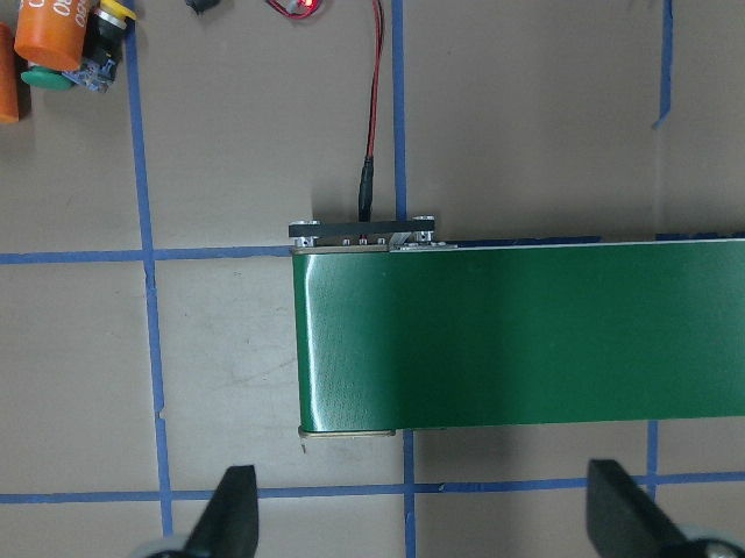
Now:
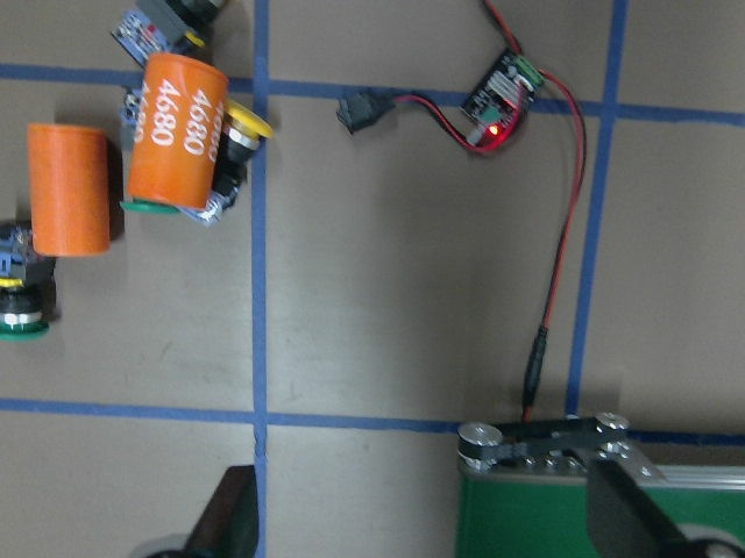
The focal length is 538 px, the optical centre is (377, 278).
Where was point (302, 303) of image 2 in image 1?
[174, 154]
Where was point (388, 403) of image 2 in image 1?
[252, 234]
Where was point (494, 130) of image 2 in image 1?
[306, 1]
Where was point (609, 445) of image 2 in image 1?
[420, 233]
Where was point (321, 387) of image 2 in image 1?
[196, 224]
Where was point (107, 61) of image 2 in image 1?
out of view
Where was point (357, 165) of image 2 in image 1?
[207, 39]
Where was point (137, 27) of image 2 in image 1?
out of view
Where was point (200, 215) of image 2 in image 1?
[87, 82]
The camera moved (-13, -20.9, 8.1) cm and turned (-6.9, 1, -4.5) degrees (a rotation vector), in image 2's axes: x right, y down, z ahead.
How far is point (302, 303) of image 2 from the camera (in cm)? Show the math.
In image 1: (174, 154)
Lens distortion: small
With the camera's turn undone = (174, 154) rotated by (6.9, -1, 4.5) degrees = (169, 65)
Shift in y = 65 - 303 = -238 px
Pixels from centre = 65 - 278 = -213 px
Depth = (focal length * move down - pixels from centre * move ahead) / shift = (538 * (-20.9) - (-213) * 8.1) / (-238) = (-11244.2 - (-1725.3)) / (-238) = -9518.9 / (-238) = 40.0 cm
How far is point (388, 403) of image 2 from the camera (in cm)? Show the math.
In image 1: (252, 234)
Lens distortion: small
With the camera's turn undone = (252, 234) rotated by (6.9, -1, 4.5) degrees = (246, 157)
Shift in y = 157 - 403 = -246 px
Pixels from centre = 157 - 278 = -121 px
Depth = (focal length * move down - pixels from centre * move ahead) / shift = (538 * (-20.9) - (-121) * 8.1) / (-246) = (-11244.2 - (-980.1)) / (-246) = -10264.1 / (-246) = 41.7 cm
